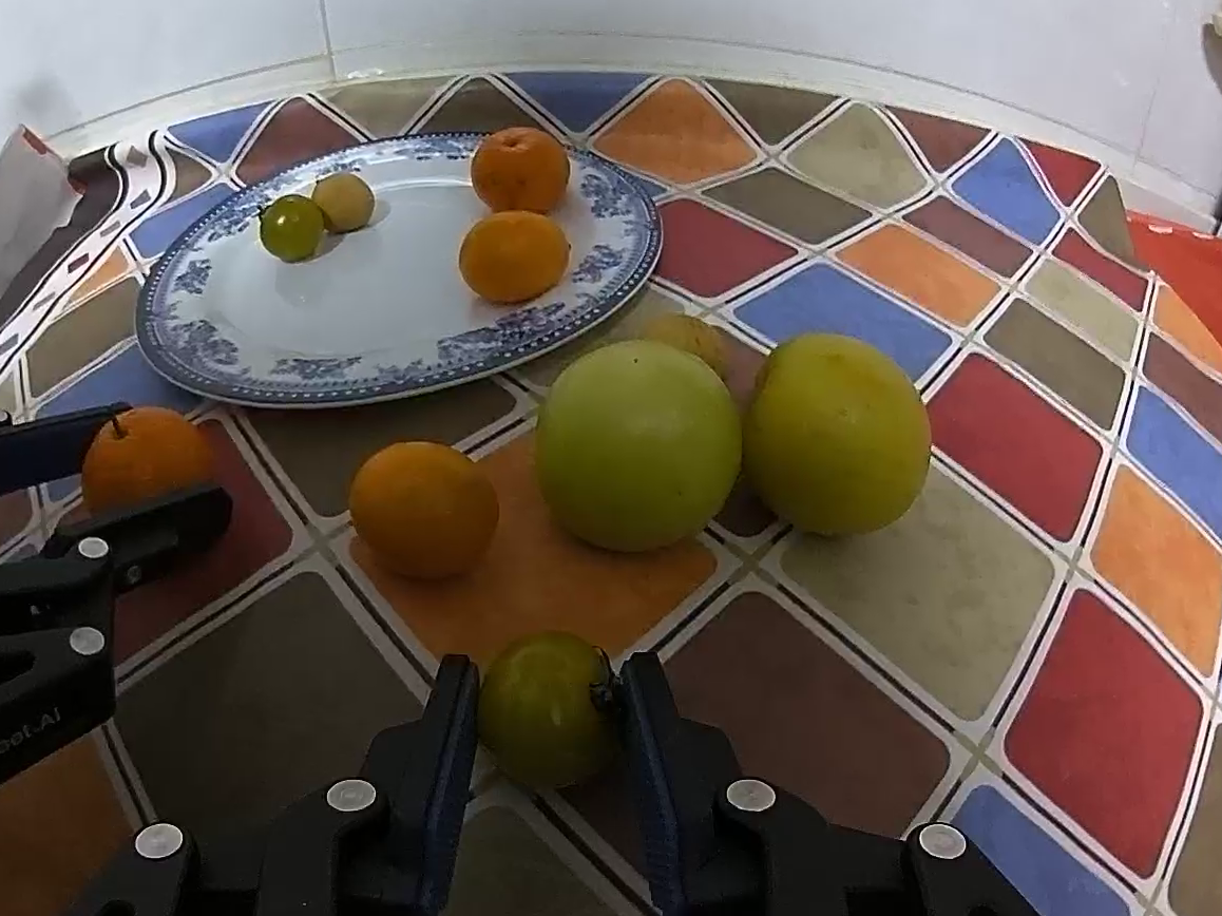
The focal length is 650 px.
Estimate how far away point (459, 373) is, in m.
0.18
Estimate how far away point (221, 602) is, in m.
0.15
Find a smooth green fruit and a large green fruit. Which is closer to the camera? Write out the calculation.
Smooth green fruit: pixel (551, 711), depth: about 10.9 cm
Large green fruit: pixel (637, 447), depth: about 13.6 cm
Depths: 10.9 < 13.6
Closer: smooth green fruit
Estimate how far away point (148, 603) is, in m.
0.15
